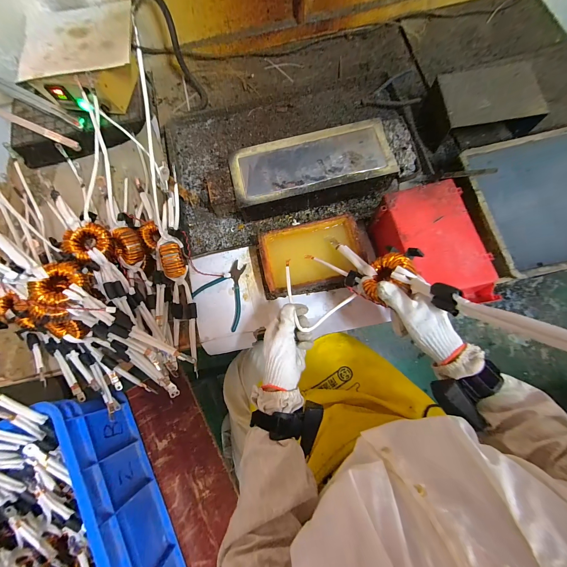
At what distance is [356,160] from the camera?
0.55m

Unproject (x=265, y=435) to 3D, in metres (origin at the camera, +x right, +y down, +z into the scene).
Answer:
(-0.025, 0.212, 0.362)

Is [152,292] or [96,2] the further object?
[96,2]

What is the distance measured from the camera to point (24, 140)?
0.67 meters

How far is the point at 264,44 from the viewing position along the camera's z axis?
767 millimetres

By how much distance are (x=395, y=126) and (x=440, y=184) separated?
0.566 ft

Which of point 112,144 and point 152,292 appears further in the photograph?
point 112,144

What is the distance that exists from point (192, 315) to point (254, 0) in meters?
0.84

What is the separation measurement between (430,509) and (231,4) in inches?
41.93

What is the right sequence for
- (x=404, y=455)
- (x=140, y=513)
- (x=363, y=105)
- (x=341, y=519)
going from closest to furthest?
(x=341, y=519) → (x=404, y=455) → (x=140, y=513) → (x=363, y=105)

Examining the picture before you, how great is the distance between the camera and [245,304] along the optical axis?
0.57 meters

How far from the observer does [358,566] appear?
0.19 m

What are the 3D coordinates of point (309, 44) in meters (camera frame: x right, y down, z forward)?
(0.078, -0.717, 0.782)

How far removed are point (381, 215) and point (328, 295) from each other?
194mm

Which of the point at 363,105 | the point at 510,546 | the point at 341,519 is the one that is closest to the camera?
the point at 510,546

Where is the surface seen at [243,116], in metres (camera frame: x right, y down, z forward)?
(-0.107, -0.444, 0.692)

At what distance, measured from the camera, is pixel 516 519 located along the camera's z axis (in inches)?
7.19

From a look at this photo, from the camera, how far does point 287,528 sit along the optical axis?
0.32 metres

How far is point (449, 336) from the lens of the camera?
1.165ft

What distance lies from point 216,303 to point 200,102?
0.59m

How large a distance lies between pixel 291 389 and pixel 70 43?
0.90 metres

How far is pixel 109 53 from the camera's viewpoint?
592 mm

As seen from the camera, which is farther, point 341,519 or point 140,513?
point 140,513
